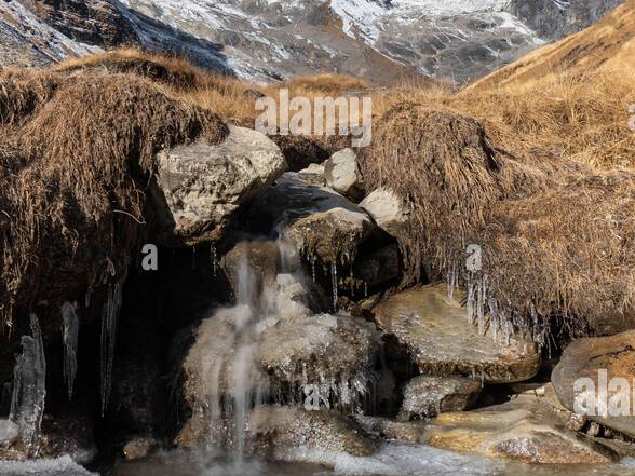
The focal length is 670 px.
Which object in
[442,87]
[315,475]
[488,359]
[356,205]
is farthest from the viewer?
[442,87]

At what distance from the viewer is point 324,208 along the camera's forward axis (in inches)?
354

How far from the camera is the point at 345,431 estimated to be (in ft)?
23.5

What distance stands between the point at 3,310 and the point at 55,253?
713 millimetres

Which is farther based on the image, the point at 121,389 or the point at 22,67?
the point at 22,67

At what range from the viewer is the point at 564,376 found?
7318mm

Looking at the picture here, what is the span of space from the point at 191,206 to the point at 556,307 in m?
4.38

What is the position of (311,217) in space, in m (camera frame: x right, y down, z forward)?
(-0.08, -0.29, 8.75)

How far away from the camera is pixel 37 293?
650cm

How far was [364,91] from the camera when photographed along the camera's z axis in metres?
15.2

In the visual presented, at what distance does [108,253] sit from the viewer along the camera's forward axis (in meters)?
7.16

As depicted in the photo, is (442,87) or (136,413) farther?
(442,87)

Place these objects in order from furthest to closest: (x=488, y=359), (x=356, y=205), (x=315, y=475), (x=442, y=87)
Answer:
(x=442, y=87)
(x=356, y=205)
(x=488, y=359)
(x=315, y=475)

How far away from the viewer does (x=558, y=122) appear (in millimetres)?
11060

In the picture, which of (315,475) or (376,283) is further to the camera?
(376,283)

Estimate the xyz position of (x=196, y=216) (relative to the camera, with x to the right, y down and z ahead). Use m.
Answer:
(-1.43, -0.27, 7.85)

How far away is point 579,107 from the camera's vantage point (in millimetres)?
11220

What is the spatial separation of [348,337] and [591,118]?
6143 millimetres

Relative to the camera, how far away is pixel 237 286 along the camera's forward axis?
27.7 ft

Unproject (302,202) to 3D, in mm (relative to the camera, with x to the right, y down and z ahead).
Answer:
(-201, -516, 9223)

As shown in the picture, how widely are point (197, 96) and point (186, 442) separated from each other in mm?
7041

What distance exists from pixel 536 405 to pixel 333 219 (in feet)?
10.6

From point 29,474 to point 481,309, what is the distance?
5.19 m
